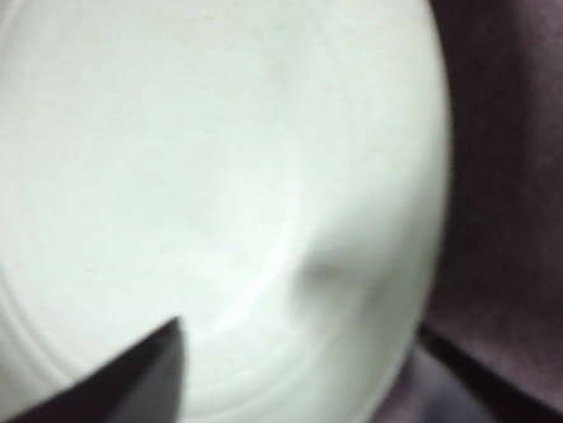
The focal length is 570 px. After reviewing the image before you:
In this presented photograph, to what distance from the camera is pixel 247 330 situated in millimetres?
160

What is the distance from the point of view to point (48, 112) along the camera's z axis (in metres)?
0.193

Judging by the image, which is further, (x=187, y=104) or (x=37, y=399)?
(x=37, y=399)

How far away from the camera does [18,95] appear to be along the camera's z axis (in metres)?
0.199

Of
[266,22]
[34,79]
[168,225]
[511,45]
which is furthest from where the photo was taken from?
[34,79]

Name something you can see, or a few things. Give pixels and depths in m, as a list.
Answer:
- plate (172, 172): 0.169 m

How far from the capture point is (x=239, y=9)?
0.504 feet

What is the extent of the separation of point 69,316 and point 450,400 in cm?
13.8

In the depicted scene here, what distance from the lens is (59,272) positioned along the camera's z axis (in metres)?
0.196

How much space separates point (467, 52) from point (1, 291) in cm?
17.2

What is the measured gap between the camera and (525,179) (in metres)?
0.128

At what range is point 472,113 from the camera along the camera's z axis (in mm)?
132

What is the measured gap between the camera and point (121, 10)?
0.571ft

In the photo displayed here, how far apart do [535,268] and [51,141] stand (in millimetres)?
153

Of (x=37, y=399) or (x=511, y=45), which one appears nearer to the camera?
(x=511, y=45)

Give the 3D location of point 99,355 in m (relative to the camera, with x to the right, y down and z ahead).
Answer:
(-0.059, 0.047, 0.189)

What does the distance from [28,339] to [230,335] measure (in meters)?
0.082

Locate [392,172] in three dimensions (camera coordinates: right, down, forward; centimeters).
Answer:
(2.5, -0.9, 13.0)
